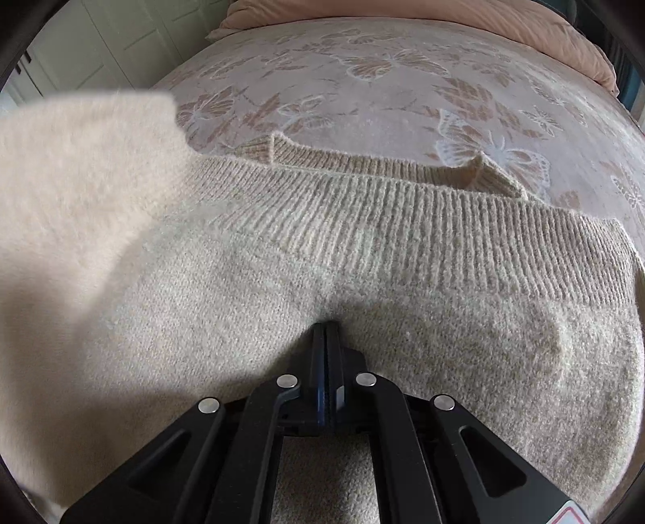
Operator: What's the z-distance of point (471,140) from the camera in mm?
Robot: 168mm
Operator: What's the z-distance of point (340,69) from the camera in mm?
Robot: 250mm
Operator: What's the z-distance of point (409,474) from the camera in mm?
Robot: 37mm
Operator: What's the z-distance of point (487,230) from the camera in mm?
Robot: 109mm
